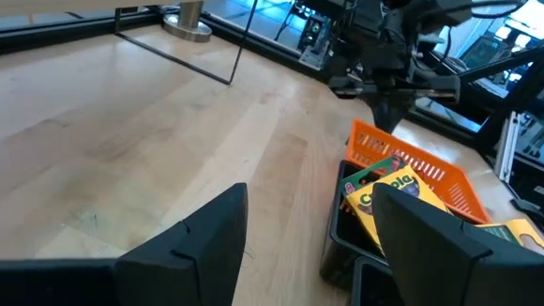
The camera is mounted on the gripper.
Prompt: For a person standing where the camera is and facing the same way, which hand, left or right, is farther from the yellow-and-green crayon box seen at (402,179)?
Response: left

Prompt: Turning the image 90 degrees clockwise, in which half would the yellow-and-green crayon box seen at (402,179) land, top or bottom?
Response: bottom

